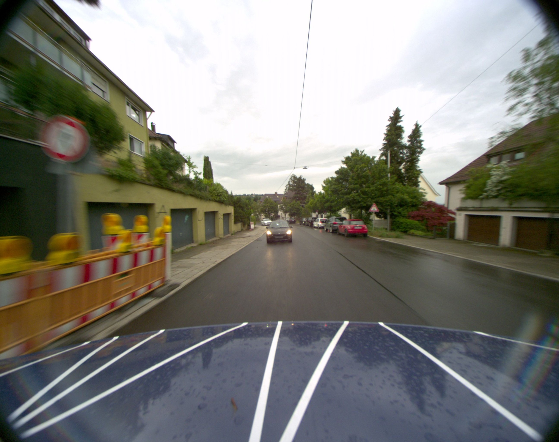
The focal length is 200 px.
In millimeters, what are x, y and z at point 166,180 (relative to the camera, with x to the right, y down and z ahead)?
(-5308, -1991, 9156)

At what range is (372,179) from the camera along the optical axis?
18408mm

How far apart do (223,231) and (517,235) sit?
19292 millimetres

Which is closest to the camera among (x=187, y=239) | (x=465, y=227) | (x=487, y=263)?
(x=487, y=263)

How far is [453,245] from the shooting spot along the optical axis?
40.9 feet

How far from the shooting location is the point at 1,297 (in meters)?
1.91

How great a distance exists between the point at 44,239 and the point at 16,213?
64cm

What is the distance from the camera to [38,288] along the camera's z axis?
7.13 feet

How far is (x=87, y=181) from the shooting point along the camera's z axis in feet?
8.88

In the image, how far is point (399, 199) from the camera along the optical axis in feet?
64.5

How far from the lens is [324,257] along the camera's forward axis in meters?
8.01

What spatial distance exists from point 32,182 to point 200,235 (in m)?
8.49

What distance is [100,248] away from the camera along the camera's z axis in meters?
3.24

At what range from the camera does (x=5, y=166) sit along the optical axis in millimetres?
3563

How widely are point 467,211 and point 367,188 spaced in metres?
7.11

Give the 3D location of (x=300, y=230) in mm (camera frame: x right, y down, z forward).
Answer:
(2511, 940, 24213)

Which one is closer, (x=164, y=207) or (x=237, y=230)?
(x=164, y=207)

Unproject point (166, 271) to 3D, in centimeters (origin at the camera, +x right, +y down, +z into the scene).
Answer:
(-243, 102, 417)

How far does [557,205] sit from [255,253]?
14.7 metres

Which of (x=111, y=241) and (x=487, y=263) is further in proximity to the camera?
(x=487, y=263)

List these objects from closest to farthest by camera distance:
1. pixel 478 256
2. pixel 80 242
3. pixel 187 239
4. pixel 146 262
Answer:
pixel 146 262, pixel 80 242, pixel 478 256, pixel 187 239

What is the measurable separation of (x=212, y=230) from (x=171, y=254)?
6184 millimetres

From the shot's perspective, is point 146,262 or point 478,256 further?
point 478,256
